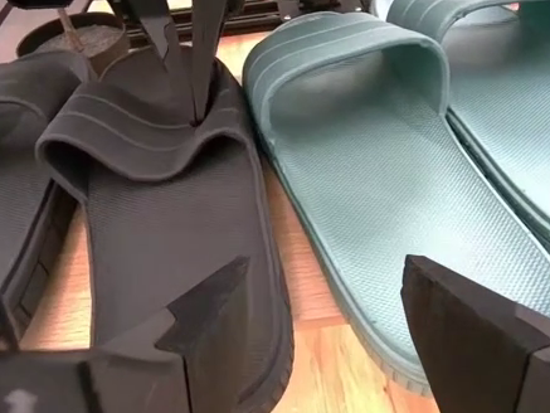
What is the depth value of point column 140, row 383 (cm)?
About 4.3 centimeters
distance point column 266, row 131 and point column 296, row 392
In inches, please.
About 7.8 inches
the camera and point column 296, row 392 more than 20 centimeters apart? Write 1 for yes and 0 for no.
1
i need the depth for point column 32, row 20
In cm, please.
About 280.9 centimeters
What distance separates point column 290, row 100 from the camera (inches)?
About 9.1 inches
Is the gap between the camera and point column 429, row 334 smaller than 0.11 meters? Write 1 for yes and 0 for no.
1
